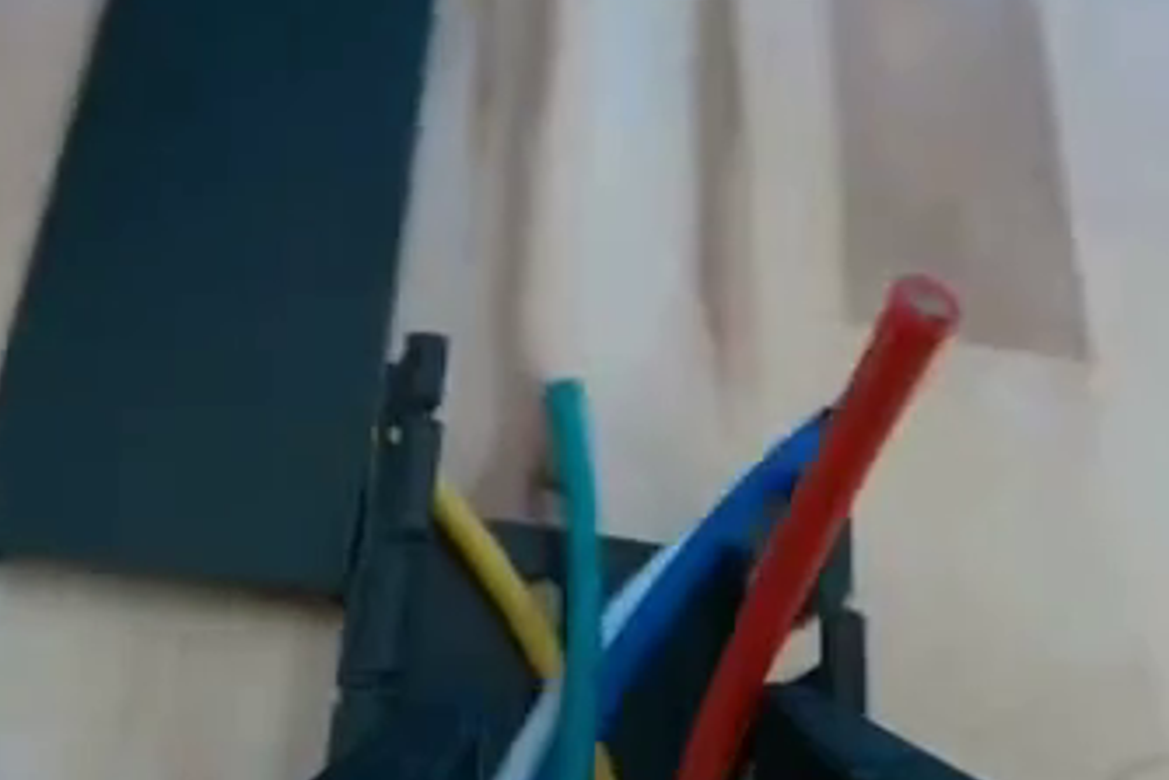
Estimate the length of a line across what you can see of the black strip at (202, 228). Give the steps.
Physical span ≈ 5.0 cm
Edge pixels: (49, 205), (395, 259)
Span in pixels = √((395 - 49)² + (259 - 205)²) = 350 px
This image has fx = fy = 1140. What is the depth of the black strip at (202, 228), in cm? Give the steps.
Distance from the camera = focal length × physical span / span in pixels = 1140 × 5.0 / 350 = 16.3 cm
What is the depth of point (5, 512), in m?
0.142
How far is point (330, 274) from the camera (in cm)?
16.2
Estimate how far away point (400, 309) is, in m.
0.164
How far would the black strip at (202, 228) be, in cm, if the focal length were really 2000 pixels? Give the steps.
Distance from the camera = focal length × physical span / span in pixels = 2000 × 5.0 / 350 = 28.6 cm
